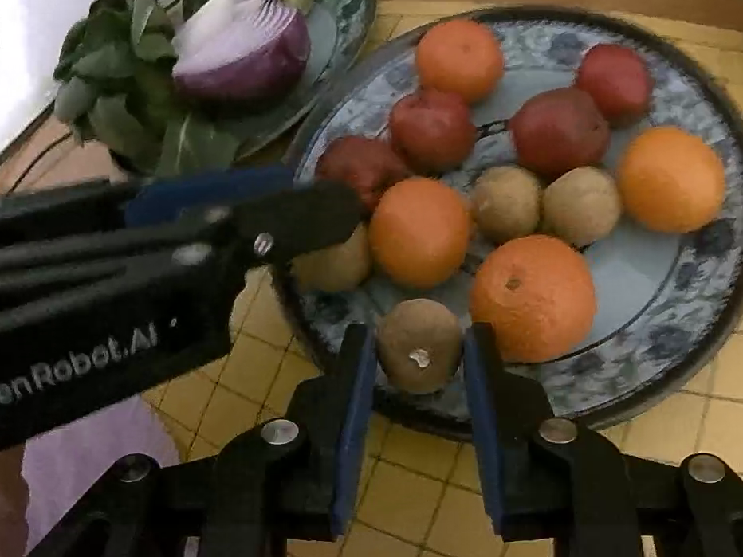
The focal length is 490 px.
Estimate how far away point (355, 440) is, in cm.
8.0
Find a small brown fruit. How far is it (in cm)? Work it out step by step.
Pixel: (418, 345)
Opposite edges: (419, 299), (419, 394)
Size in the image = 394 − 299 = 95 px
True size ≈ 2.5 cm
Depth = focal length × true size ÷ size in the image = 490 × 2.5 ÷ 95 = 12.9 cm
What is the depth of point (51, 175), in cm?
29.3
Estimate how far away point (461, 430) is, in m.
0.121
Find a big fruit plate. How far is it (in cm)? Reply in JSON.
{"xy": [725, 123], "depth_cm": 15.0}
